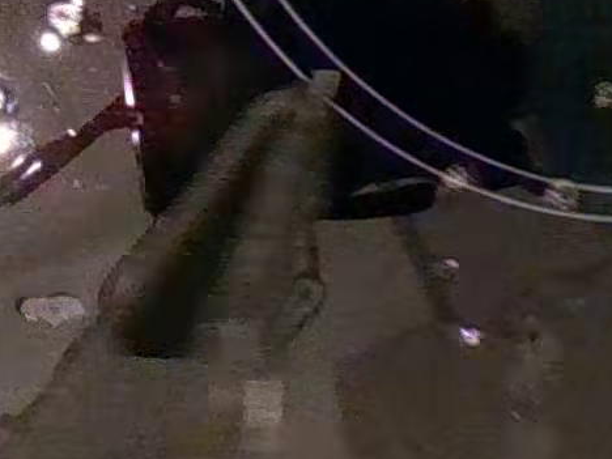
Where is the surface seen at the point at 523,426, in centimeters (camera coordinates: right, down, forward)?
(4.3, 3.9, 16.7)

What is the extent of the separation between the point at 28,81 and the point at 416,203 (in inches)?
2.52

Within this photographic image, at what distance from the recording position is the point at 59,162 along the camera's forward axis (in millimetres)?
140

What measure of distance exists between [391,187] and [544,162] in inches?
1.09

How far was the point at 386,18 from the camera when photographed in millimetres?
134

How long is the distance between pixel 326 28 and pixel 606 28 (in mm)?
48

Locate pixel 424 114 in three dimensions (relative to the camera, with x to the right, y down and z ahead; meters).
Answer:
(0.020, -0.019, 0.141)

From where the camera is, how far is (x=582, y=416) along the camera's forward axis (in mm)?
167

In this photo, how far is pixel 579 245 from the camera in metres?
0.153

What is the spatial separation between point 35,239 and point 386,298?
0.058 meters

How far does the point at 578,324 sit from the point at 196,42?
0.286 ft

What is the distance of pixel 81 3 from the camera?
13.0cm

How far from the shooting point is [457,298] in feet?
0.510

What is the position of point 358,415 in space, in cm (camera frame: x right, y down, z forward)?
(1.1, 3.5, 16.4)

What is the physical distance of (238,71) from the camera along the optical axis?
0.136 meters

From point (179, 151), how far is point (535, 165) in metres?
0.060

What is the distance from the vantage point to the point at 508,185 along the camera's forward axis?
0.483 feet

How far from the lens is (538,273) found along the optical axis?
155 mm
